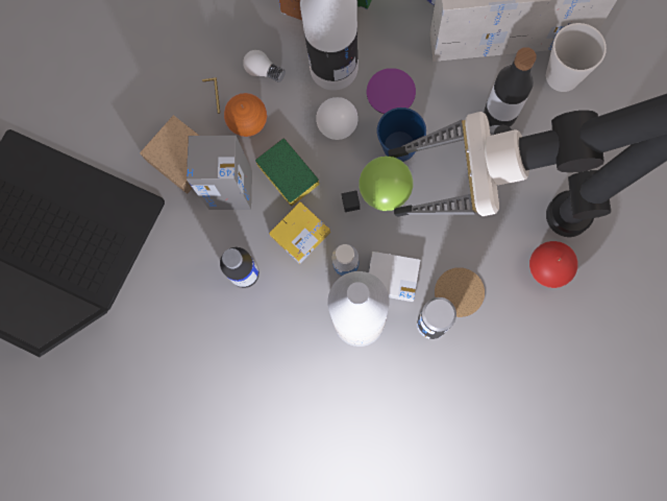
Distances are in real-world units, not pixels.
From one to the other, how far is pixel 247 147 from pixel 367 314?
0.479 metres

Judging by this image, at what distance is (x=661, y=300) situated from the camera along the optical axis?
1345 mm

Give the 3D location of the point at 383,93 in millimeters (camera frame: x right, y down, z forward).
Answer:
(90, -285, 1436)

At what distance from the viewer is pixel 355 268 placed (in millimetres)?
1332

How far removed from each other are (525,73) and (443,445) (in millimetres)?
612

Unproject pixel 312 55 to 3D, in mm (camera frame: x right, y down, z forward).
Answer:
(-36, -329, 1340)

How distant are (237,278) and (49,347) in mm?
304

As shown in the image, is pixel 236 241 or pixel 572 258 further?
pixel 236 241

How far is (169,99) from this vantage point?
1453 mm

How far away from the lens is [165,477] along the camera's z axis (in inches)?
51.80

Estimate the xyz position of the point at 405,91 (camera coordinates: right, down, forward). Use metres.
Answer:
(0.131, -0.288, 1.435)

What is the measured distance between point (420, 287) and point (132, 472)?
0.575m

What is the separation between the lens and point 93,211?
1.402m

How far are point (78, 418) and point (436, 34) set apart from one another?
2.945ft

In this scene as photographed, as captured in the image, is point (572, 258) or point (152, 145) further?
point (152, 145)

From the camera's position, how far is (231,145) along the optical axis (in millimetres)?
1233

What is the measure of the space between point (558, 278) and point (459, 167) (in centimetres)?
26.5

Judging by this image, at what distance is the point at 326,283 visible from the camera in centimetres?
137.2

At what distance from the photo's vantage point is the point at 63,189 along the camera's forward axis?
1413 millimetres

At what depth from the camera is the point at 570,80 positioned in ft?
4.474
